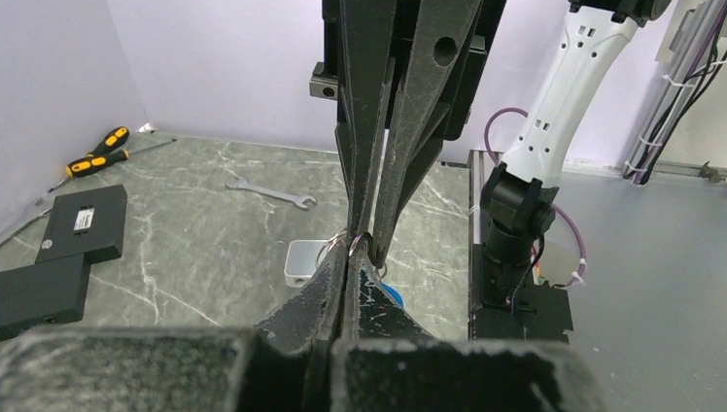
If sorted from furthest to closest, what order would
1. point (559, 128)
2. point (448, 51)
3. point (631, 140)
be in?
point (631, 140) → point (559, 128) → point (448, 51)

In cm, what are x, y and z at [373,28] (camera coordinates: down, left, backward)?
(-6.0, -0.4, -14.2)

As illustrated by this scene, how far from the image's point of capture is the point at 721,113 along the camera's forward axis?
2.426ft

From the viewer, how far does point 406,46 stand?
148 millimetres

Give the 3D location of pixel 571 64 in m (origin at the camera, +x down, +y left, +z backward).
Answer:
(-0.152, -0.225, -0.447)

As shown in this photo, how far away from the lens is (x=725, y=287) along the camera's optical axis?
56.9 centimetres

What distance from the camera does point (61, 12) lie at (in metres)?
0.702

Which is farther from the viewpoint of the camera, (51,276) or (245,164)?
(245,164)

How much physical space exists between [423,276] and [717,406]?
349 millimetres

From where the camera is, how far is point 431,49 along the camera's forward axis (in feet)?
0.467

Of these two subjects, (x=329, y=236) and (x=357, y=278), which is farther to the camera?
(x=329, y=236)

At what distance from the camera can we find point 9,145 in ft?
2.131

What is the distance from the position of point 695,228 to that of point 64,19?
1.101m

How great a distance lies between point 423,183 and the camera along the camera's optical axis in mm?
755

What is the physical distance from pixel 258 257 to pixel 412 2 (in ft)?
1.699

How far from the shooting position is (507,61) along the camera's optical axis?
725mm

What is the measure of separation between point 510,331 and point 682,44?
1.728 ft

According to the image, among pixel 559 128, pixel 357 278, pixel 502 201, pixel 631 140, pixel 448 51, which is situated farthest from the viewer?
pixel 631 140

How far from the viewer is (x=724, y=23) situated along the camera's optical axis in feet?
1.960

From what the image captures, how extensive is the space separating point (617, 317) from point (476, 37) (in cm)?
49.9

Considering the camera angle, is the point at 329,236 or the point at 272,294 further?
the point at 329,236

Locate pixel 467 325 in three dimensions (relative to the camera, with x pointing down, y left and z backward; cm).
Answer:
(14.9, -13.0, -52.3)
